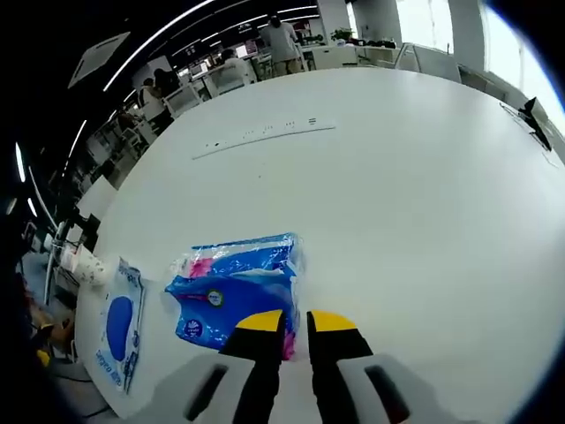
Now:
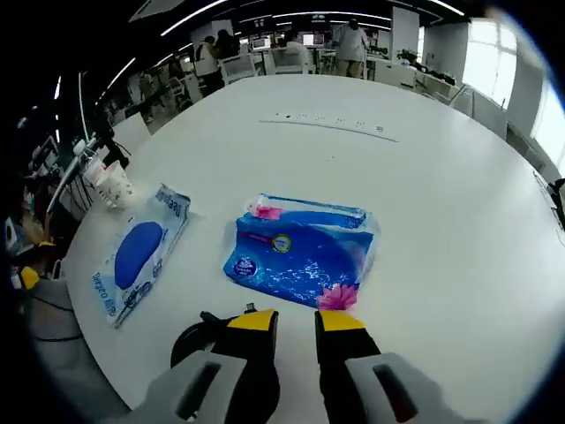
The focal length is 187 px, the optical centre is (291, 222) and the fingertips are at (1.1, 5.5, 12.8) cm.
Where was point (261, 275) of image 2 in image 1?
[208, 332]
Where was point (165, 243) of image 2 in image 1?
[134, 315]
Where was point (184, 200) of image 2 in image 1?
[135, 272]
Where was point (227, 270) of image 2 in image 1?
[179, 334]
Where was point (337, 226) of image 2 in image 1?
[259, 268]
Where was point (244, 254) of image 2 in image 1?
[189, 315]
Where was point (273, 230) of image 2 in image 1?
[203, 287]
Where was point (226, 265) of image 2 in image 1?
[177, 329]
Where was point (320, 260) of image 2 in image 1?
[252, 307]
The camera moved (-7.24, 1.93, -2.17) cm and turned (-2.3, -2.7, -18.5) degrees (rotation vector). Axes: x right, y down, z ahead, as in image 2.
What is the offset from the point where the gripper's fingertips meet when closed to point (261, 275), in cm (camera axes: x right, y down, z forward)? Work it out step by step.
Same point in image 1: (208, 332)
Lens distortion: too large to triangulate
Depth ~ 17.1 cm
Right of the camera ~ -2.8 cm
Down from the camera ~ 5.0 cm
From the fingertips = (right, down, depth) - fingertips = (-2.8, 5.0, 17.1) - (1.1, 5.5, 12.8) = (-3.9, -0.5, 4.3) cm
Between the fingers? no
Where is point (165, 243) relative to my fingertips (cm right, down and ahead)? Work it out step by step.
Same point in image 1: (134, 315)
Lens distortion: too large to triangulate
Depth ~ 19.6 cm
Right of the camera ~ -15.9 cm
Down from the camera ~ 2.7 cm
From the fingertips = (right, down, depth) - fingertips = (-15.9, 2.7, 19.6) - (1.1, 5.5, 12.8) = (-17.0, -2.8, 6.8) cm
Between the fingers? no
